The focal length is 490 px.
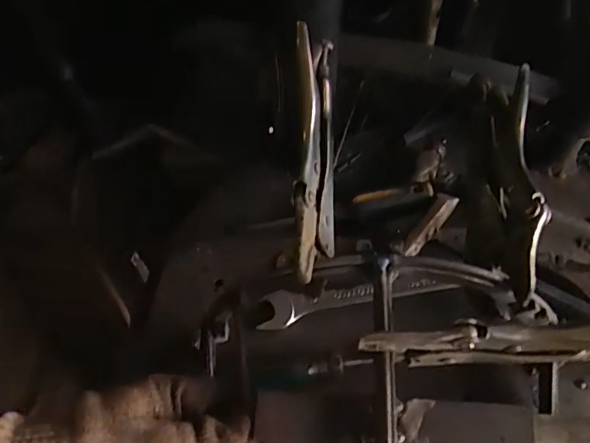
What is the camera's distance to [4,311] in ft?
3.821

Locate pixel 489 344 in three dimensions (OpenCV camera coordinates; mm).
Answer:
(96, 60, 242)

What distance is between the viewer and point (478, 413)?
26.1 centimetres

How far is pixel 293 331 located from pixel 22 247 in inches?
38.76

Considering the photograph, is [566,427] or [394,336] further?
[566,427]

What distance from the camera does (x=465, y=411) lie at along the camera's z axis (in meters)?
0.262

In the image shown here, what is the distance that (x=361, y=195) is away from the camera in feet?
1.489

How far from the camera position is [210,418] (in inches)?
10.48

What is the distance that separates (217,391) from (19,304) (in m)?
1.082

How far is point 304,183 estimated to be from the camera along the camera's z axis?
29.3 centimetres

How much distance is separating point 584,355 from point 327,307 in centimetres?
18.6

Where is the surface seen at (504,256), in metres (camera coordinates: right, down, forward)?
(0.178, 0.030, 0.418)

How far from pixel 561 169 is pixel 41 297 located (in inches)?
43.78

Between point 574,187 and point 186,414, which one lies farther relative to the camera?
point 574,187

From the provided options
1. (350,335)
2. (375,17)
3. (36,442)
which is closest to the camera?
(36,442)

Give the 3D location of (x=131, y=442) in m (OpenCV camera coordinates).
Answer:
(-0.080, 0.108, 0.240)

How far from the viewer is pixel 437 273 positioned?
289mm

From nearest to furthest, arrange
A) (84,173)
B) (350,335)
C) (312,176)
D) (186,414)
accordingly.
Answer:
(186,414) < (312,176) < (350,335) < (84,173)

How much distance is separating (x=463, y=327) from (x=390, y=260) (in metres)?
0.059

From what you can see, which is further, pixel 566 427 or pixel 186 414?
pixel 566 427

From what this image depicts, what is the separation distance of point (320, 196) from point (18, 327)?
3.671ft

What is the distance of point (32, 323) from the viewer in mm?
1171

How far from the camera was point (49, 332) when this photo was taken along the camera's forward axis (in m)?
1.169
